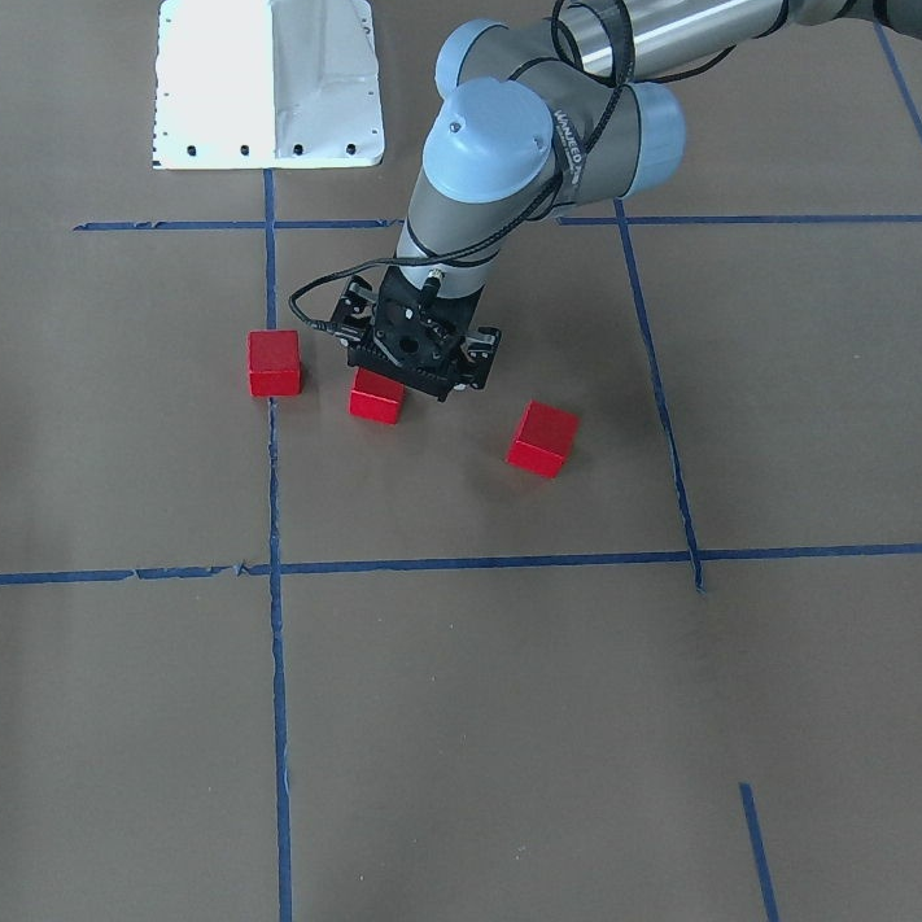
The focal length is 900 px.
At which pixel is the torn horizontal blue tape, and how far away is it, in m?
(35, 577), 0.820 m
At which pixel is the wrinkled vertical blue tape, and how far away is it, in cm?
(630, 267), 99.7 cm
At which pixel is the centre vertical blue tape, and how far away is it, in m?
(282, 737), 0.776 m
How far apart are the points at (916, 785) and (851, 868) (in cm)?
9.8
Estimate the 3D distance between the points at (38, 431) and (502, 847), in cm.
57.5
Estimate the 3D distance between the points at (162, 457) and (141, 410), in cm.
5.3
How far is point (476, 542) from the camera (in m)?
0.852
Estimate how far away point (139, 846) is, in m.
0.734
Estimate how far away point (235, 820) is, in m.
0.747
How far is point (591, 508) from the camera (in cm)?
87.7
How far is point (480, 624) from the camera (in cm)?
81.8
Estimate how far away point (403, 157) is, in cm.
104.4
